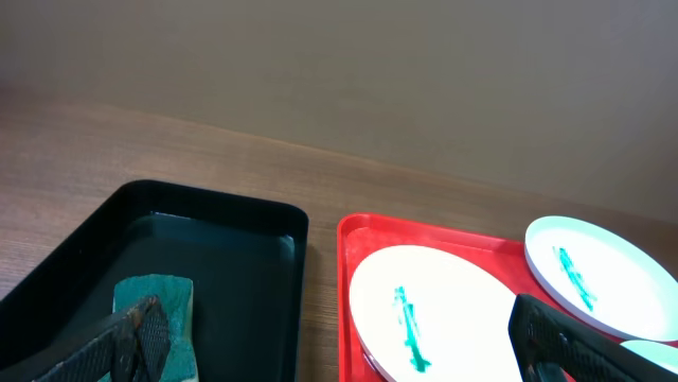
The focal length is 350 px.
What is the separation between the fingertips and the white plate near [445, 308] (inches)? Around 11.2 in, I'd say.
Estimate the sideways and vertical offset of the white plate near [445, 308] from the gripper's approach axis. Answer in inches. Move 4.2 in right and 7.2 in down.
